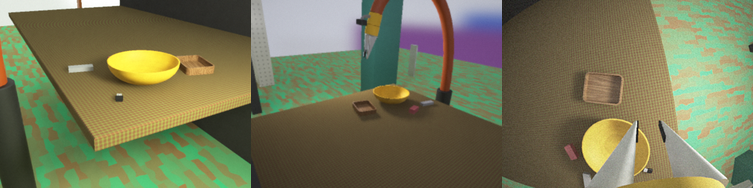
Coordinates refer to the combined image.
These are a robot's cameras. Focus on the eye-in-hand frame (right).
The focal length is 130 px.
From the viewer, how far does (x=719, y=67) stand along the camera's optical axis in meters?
0.952

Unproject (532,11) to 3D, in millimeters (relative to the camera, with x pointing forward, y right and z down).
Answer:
(401, -469, -392)

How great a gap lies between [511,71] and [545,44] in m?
0.229

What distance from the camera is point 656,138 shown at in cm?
37.1

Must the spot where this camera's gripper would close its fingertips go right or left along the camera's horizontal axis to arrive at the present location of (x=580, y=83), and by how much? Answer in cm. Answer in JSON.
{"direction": "left", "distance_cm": 17.6}

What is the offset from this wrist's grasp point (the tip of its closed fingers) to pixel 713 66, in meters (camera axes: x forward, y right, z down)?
(0.804, 0.755, -0.295)

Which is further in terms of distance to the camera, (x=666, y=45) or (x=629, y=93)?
(x=666, y=45)

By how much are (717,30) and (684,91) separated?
77.2 centimetres

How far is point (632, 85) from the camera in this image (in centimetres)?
37.6

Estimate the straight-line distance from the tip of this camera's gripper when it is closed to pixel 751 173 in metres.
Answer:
1.448

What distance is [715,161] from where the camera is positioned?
36.94 inches

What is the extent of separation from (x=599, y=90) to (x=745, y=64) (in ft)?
4.954

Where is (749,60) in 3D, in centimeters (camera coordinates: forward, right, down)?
(93.2, 137.0, -38.6)

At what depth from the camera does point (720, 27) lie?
95.3 centimetres

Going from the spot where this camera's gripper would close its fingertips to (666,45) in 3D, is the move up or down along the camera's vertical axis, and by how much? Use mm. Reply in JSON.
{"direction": "up", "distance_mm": 443}

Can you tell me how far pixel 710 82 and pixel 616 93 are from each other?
97.0cm

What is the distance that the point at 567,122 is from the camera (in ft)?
1.257

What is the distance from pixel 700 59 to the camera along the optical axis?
96.1cm

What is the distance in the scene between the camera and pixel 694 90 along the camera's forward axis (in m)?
0.961

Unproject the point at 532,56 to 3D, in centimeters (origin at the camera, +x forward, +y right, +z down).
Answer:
(39.4, -38.4, -14.6)

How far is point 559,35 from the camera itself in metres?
0.390

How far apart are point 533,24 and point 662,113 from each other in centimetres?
64.3

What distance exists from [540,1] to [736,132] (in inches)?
73.43

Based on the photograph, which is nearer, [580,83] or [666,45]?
[580,83]
